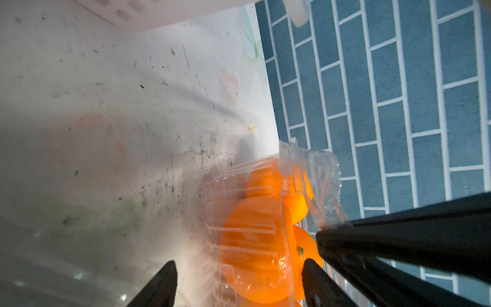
(1) In the wrist view, how should the gripper be shifted to sit in line with the orange at pixel x=261, y=275 in millimetres?
Solution: 13 mm right / 13 mm down
(2) Estimate the camera's range to the orange at pixel x=261, y=275. [millimetres]
Solution: 102 mm
